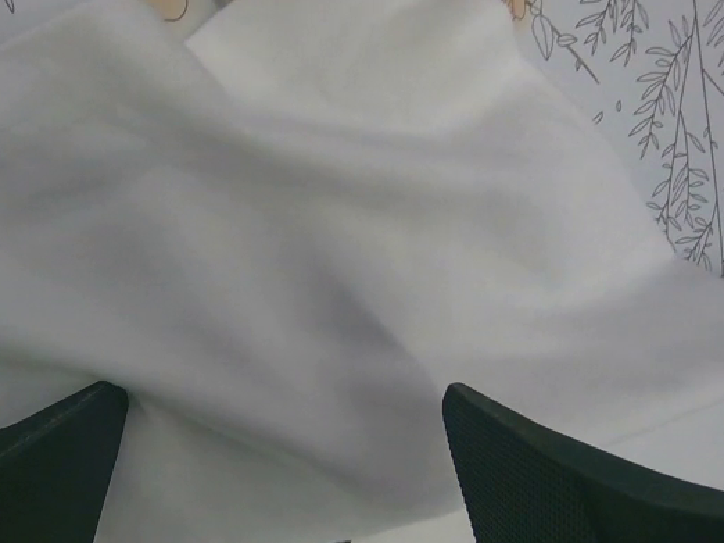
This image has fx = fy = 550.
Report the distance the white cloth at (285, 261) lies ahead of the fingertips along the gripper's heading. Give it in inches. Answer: The white cloth at (285, 261) is 1.2 in ahead.
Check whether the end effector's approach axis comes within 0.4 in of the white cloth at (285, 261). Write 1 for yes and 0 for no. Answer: 0
